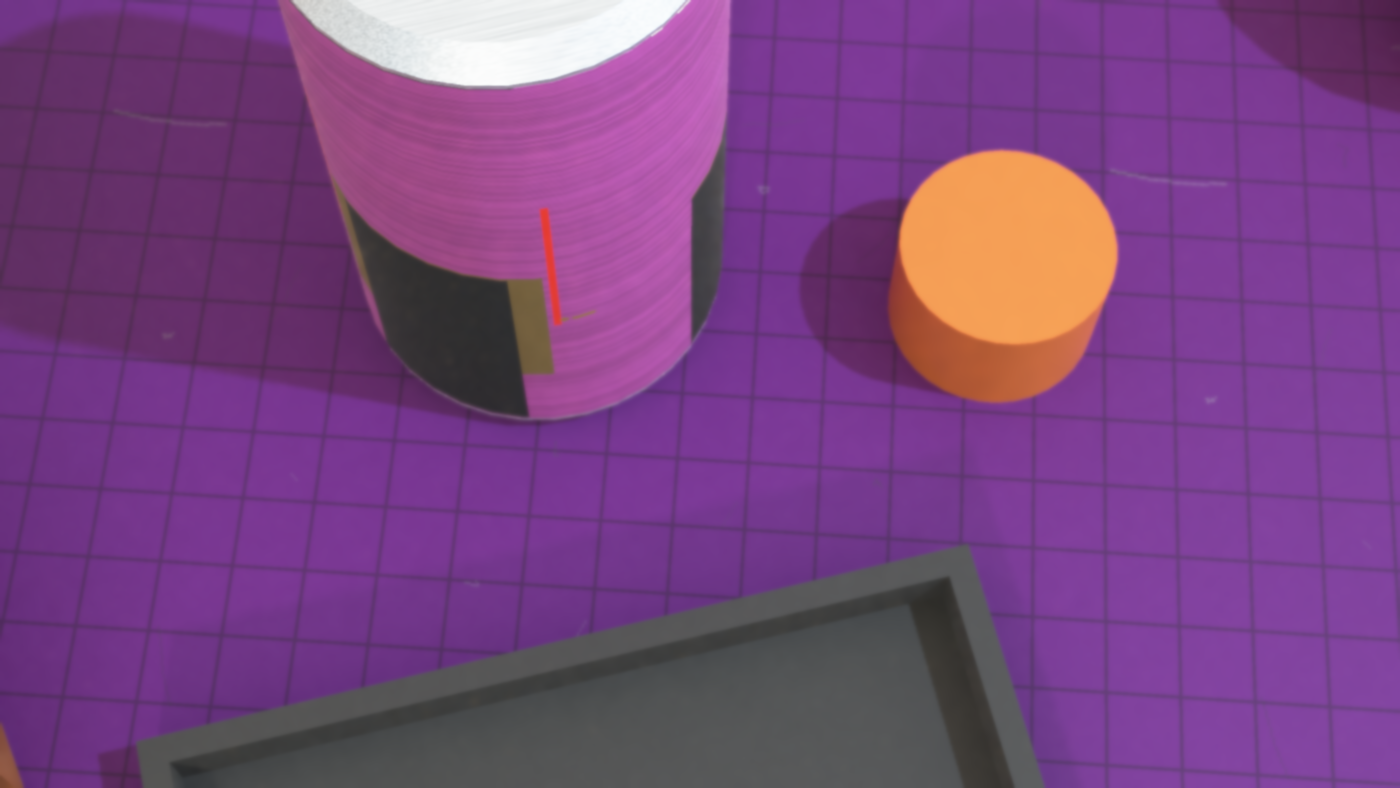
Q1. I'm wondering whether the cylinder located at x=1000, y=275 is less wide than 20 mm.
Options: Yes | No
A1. No

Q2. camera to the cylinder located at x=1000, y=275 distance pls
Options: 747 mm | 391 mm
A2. 391 mm

